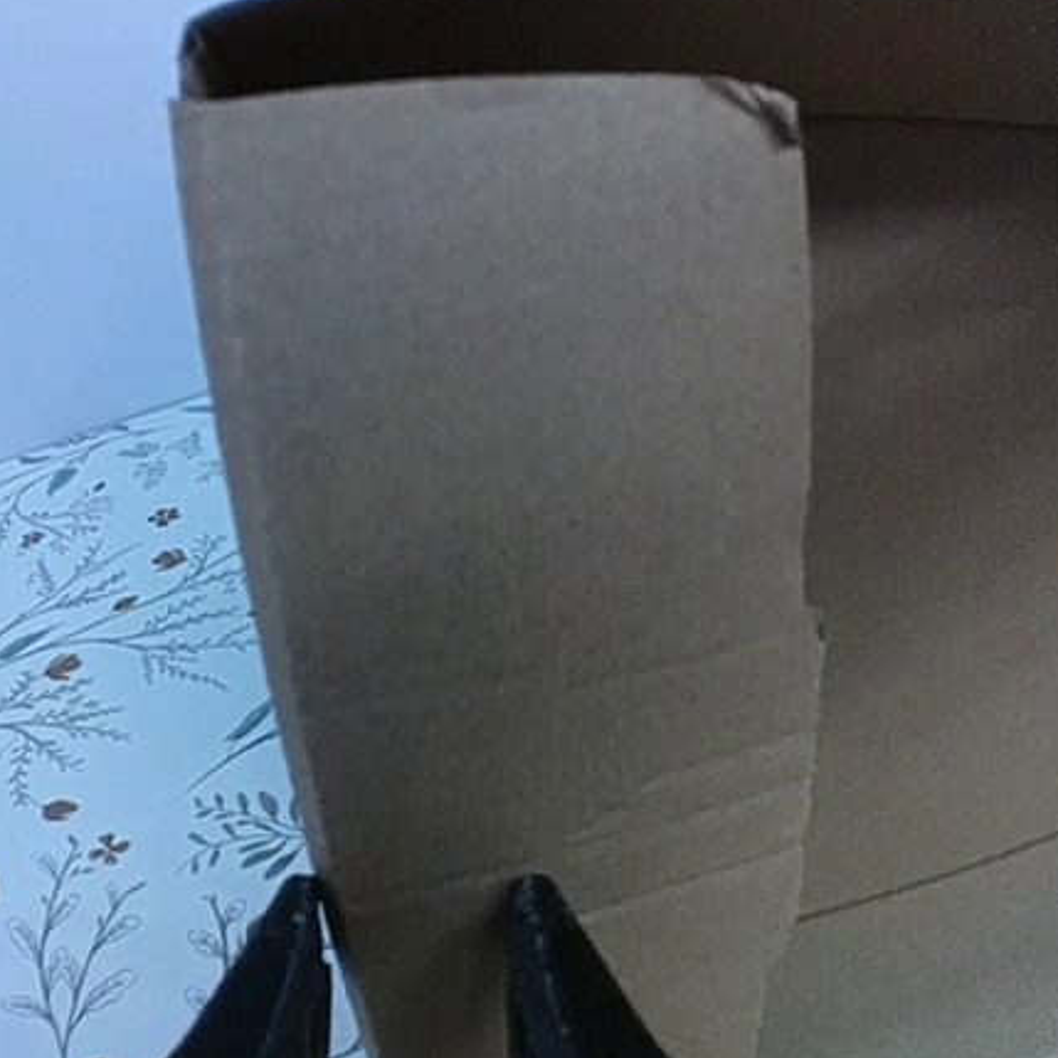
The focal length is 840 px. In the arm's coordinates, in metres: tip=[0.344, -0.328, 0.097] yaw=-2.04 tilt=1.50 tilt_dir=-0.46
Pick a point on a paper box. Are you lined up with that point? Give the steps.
Paper box: pixel (553, 304)
Where the gripper would land, going straight down: (420, 917)
Offset right in the picture ~ 0.020 m
Offset up in the picture ~ 0.016 m
Picture right, in the arm's axes = (cos(yaw), sin(yaw)) = (cos(-2.04), sin(-2.04)) = (-0.452, -0.892)
Picture up, in the arm's axes = (-sin(yaw), cos(yaw)) = (0.892, -0.452)
Move = offset right * picture right + offset up * picture up = 0.020 * (-0.452, -0.892) + 0.016 * (0.892, -0.452) = (0.005, -0.025) m
Goal = tip + move = (0.344, -0.328) + (0.005, -0.025) = (0.349, -0.353) m
Distance to move = sqrt(0.005**2 + (-0.025)**2) = 0.025 m
Lined up (within 0.02 m)? 0.025 >= 0.02, so no
